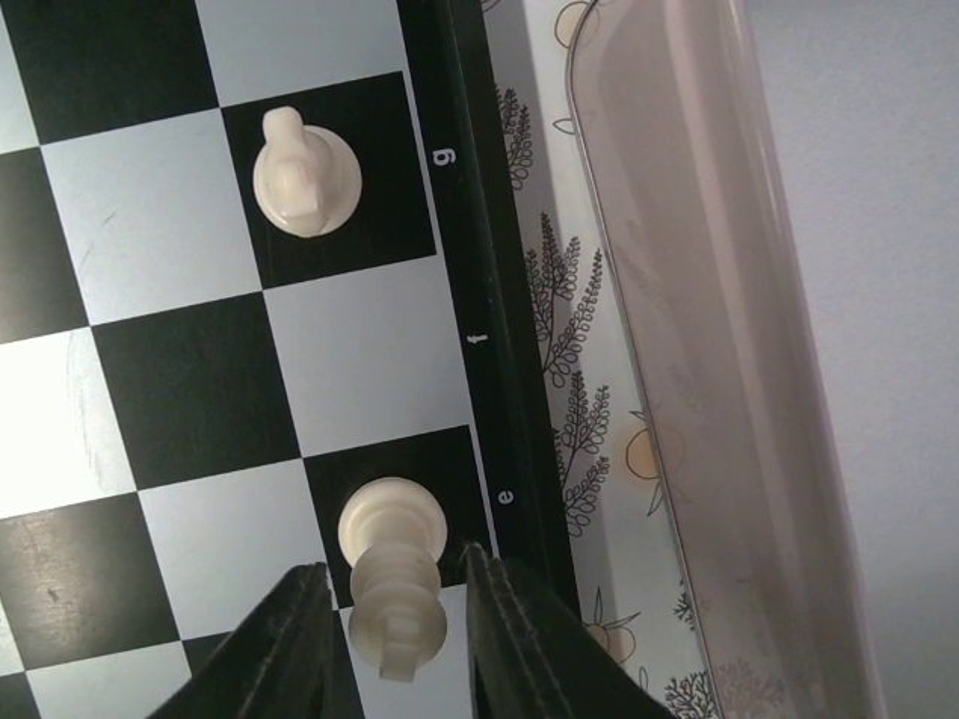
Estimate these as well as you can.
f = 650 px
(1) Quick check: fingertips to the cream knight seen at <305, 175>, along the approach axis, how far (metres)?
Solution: About 0.015 metres, forward only.
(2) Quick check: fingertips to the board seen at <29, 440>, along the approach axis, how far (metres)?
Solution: About 0.028 metres, forward only.
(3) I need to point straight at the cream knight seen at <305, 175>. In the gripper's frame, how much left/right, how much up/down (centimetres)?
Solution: Go 1.5 centimetres left and 5.8 centimetres up.
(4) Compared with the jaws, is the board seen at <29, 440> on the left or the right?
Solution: Left, that's it.
